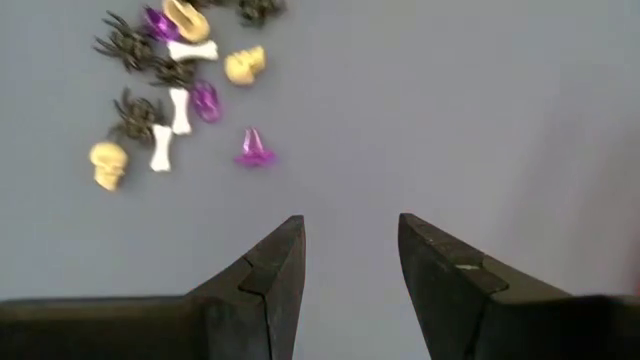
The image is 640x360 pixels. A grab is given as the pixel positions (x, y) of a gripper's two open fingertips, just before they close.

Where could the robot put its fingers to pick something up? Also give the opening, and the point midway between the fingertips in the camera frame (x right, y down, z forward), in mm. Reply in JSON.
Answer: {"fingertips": [[231, 45], [261, 94]], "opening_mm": 32, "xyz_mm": [-41, -63, 183]}

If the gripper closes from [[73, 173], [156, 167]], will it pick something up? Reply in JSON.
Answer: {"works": true}

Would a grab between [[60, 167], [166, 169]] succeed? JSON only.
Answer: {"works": true}

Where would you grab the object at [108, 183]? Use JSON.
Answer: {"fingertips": [[80, 169], [149, 165]]}

